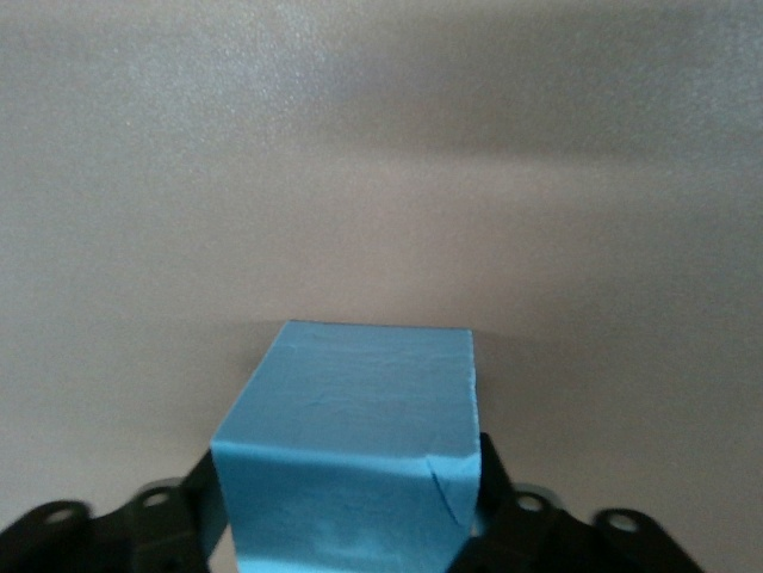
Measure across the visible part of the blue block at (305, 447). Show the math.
Real size ≈ 6.2 cm
Opposite edges: (211, 447), (478, 447)
Apparent size = 478 − 211 = 267 px
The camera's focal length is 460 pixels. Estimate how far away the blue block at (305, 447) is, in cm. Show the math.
Distance = focal length × real size / apparent size = 460 × 6.2 / 267 = 10.7 cm
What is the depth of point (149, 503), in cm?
10.9
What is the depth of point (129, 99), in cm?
12.7
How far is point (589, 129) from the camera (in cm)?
11.5
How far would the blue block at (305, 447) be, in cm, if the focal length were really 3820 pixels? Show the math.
Distance = focal length × real size / apparent size = 3820 × 6.2 / 267 = 88.7 cm
